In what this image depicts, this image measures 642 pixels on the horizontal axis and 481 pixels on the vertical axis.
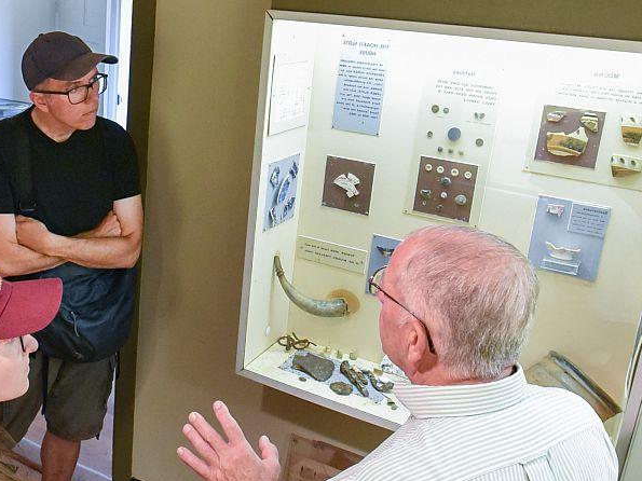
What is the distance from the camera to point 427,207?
106 inches

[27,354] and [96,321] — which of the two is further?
[96,321]

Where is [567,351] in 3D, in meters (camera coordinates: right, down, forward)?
(0.80, 0.36, 2.61)

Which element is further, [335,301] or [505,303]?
[335,301]

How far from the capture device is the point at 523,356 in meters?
2.70

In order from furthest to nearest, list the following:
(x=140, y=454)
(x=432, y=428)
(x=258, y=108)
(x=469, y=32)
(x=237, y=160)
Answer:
(x=140, y=454), (x=237, y=160), (x=258, y=108), (x=469, y=32), (x=432, y=428)

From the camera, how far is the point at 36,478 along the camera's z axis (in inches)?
143

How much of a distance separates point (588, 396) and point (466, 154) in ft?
2.85

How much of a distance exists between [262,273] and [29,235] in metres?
0.91

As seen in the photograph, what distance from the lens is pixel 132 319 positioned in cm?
326

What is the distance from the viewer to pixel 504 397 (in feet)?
5.46

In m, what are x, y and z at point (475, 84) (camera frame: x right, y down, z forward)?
(0.49, -0.50, 2.50)

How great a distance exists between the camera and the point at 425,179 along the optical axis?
2.68m

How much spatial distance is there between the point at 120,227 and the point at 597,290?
175 cm

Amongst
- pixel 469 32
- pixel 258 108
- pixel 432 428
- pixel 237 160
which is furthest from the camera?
pixel 237 160

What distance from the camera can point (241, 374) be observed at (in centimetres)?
285

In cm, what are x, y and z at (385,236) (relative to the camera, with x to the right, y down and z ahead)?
(23, -1, 279)

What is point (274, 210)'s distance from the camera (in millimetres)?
2751

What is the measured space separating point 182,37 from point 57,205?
83 centimetres

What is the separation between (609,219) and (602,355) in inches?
17.3

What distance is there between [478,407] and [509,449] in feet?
0.33

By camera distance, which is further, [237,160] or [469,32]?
[237,160]

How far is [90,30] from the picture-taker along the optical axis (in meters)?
5.36
